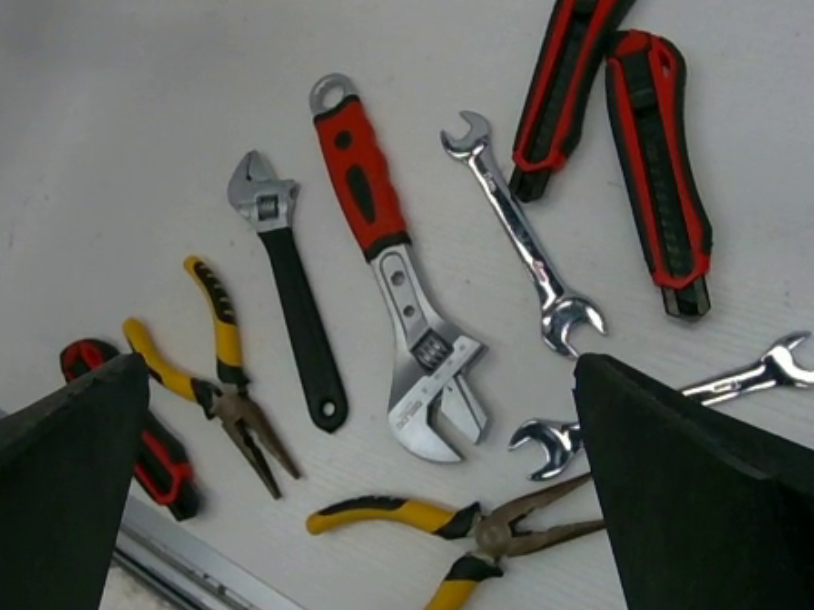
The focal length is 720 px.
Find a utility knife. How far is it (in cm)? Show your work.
Location: (656, 164)
Edge pixels: (626, 180), (691, 170)
Size in pixels = √((691 - 626)² + (180 - 170)²) = 66 px
Actual size ≈ 3.0 cm
Depth = focal length × actual size / size in pixels = 720 × 3.0 / 66 = 32.7 cm
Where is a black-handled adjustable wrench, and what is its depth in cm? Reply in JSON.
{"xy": [291, 295], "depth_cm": 43.0}
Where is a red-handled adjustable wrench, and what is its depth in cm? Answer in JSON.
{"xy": [358, 187], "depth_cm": 42.1}
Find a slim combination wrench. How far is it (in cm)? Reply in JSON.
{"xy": [522, 233], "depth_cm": 38.4}
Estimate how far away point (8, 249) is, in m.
0.563
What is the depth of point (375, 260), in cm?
40.9
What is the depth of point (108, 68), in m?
0.569
